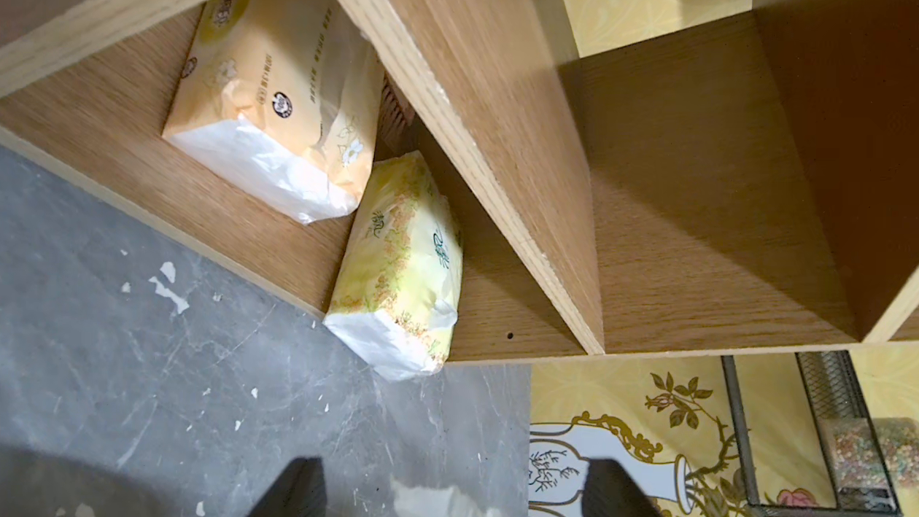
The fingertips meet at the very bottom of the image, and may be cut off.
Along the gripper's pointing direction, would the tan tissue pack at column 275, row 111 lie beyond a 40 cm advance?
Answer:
No
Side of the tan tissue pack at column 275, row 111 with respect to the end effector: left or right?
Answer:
left
